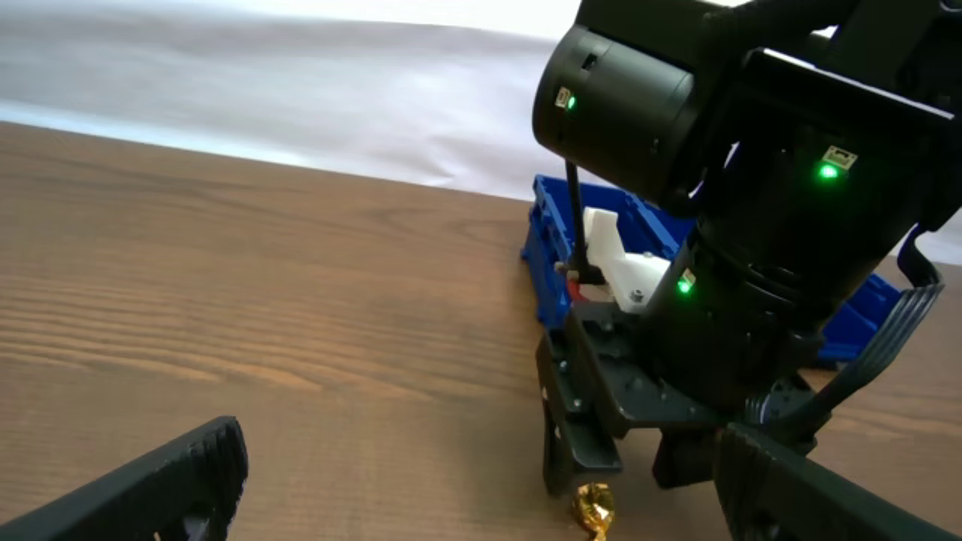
<question>What is the remaining forward travel for the fingers to reach the blue three-compartment tray @ (653,232)?</question>
<answer>32.8cm.</answer>
<question>Which way, and how far, should the hand shift sideways to be centered on the blue three-compartment tray @ (653,232)?</question>
<answer>Right by 13.6cm.</answer>
<question>The gold candy @ (592,502) is the target. How far do I shift sideways and vertically to align?</question>
<answer>Right by 5.9cm, down by 15.6cm.</answer>
<question>What's the approach-axis offset to the gold candy @ (592,502) from the fingertips?</question>
<answer>11.4cm.</answer>
